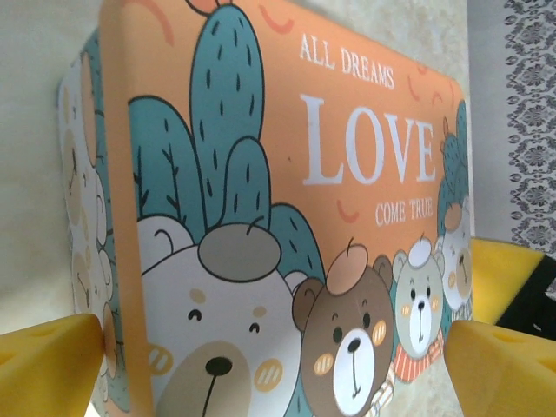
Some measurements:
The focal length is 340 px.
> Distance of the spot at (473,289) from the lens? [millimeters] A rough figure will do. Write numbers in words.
One hundred ninety-seven millimetres
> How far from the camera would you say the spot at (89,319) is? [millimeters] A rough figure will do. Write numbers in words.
Eighty-nine millimetres
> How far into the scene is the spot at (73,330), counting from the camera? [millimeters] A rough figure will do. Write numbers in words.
Eighty-two millimetres
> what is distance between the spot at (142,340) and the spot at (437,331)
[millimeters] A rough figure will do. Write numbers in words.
One hundred thirty-one millimetres
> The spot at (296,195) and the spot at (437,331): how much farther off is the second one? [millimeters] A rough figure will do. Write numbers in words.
Sixty-two millimetres
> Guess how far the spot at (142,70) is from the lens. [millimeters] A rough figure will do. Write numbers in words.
Sixty-three millimetres
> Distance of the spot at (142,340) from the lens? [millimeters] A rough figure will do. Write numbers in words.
Sixty-five millimetres
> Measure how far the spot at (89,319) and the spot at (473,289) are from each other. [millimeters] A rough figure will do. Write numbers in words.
One hundred ninety-eight millimetres
